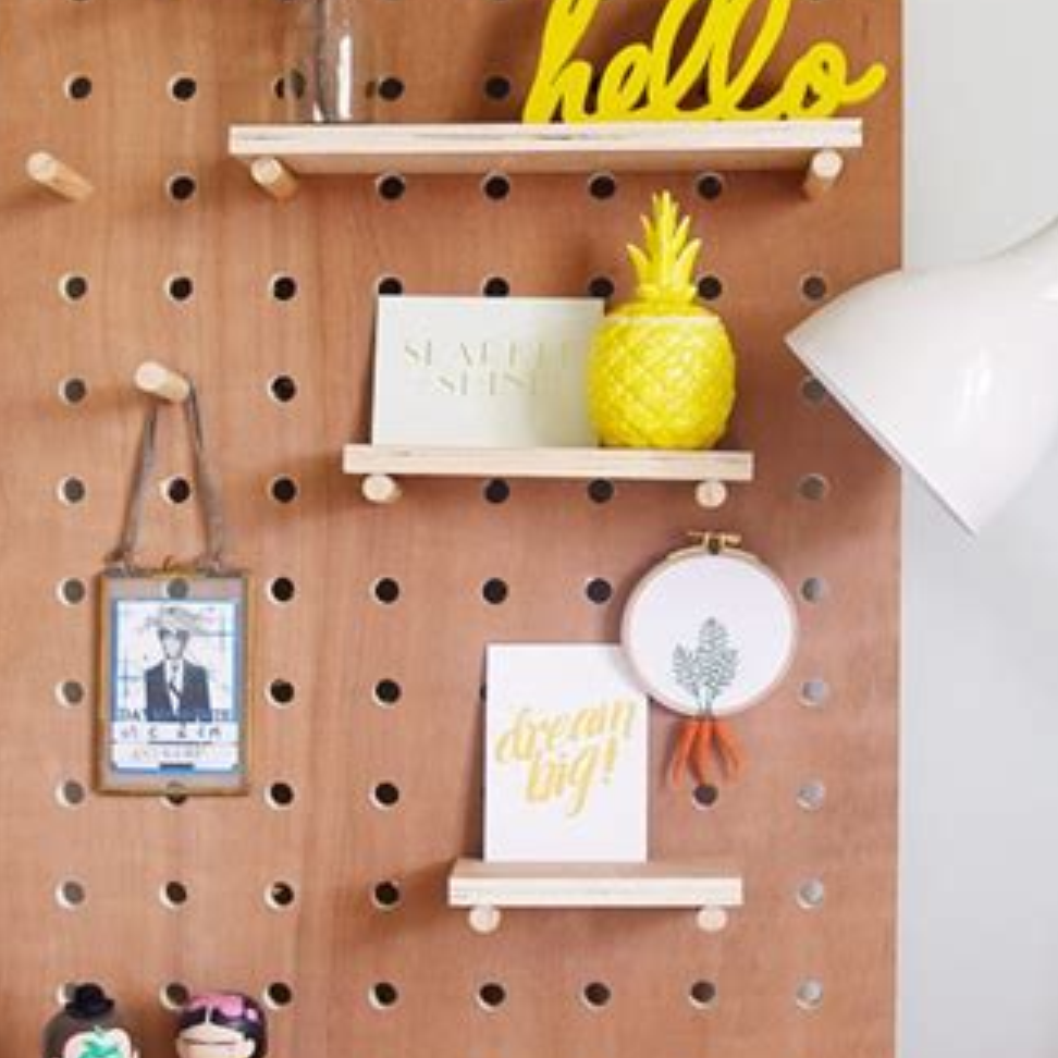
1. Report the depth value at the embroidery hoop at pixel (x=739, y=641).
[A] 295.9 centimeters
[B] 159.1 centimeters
[B]
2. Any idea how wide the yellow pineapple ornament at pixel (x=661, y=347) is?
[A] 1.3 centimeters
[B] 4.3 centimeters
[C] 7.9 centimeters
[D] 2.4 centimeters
[C]
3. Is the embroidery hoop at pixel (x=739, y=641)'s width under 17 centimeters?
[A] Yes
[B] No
[A]
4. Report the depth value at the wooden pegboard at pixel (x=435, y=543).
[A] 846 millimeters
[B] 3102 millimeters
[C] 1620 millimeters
[C]
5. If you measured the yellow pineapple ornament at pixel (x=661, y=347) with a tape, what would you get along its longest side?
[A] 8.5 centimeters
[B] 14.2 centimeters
[B]
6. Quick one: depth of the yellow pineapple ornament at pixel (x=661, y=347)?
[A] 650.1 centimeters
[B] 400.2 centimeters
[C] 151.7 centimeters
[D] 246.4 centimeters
[C]
